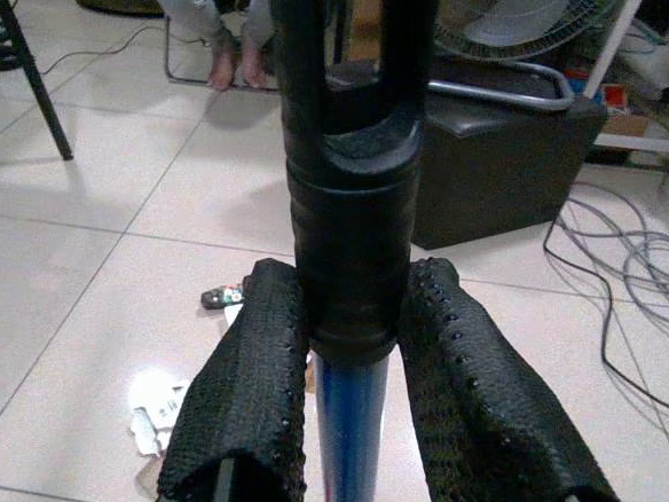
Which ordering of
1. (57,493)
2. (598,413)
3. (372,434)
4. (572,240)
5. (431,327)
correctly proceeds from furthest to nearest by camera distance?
(572,240)
(598,413)
(57,493)
(372,434)
(431,327)

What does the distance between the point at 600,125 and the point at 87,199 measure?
118.2cm

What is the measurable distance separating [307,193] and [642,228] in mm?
1336

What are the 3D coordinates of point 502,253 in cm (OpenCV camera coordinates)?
(38.5, 0.6, 106.9)

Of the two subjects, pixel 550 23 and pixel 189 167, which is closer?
pixel 550 23

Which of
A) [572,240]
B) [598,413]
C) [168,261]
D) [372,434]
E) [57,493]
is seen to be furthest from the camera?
[572,240]

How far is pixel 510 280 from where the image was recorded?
101.0 centimetres

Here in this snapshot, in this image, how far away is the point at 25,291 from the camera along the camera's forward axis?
901 mm

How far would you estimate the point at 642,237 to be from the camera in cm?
113.9

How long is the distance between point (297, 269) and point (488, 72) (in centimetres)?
105.0

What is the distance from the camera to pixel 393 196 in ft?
0.243

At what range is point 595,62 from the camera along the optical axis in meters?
1.156

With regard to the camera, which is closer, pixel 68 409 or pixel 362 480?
pixel 362 480

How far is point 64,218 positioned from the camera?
1.055 metres

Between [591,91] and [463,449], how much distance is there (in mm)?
1369

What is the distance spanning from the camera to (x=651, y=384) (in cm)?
85.4

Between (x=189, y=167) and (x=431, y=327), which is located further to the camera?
(x=189, y=167)

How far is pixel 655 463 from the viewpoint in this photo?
75.5 cm

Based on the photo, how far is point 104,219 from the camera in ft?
3.481

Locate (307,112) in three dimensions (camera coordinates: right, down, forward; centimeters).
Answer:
(-0.4, -2.0, 6.7)

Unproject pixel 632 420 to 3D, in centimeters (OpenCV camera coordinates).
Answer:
(51.0, 28.8, 80.4)

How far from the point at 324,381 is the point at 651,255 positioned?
123.5cm

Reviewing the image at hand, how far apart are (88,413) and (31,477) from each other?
0.108 m
